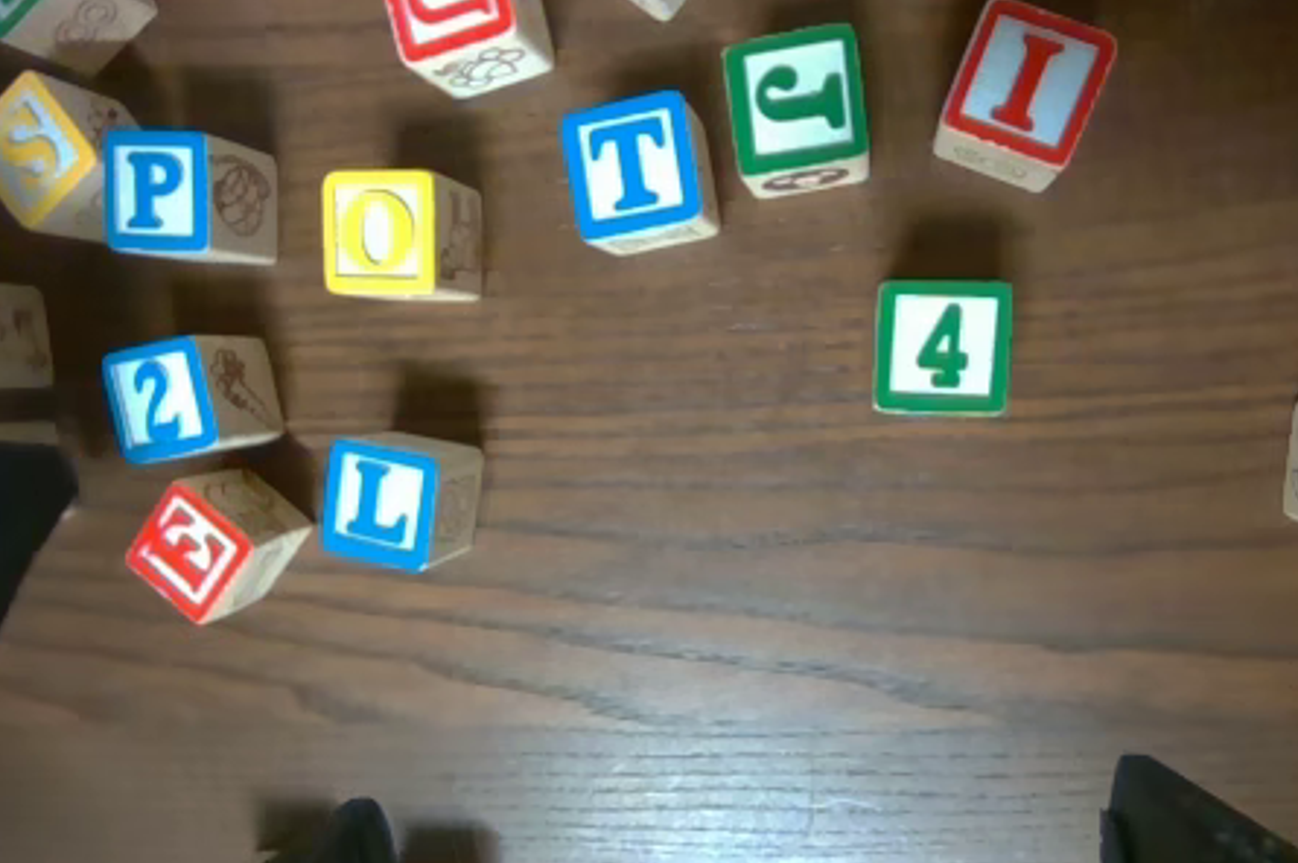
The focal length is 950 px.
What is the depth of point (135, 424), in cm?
25.2
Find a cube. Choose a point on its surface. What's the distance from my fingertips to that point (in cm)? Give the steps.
Where the fingertips would meet: at (720, 859), depth ≈ 9.5 cm
Cube: at (943, 322), depth ≈ 21.6 cm
Forward = object depth - fingertip depth = 21.6 - 9.5 = 12.1 cm
Right of the fingertips ≈ 5.1 cm
Down from the fingertips ≈ -7.8 cm
Distance = √(forward² + right² + down²) = √(12.1² + 5.1² + (-7.8)²) = 15.3 cm
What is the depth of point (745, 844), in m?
0.28
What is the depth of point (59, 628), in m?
0.30
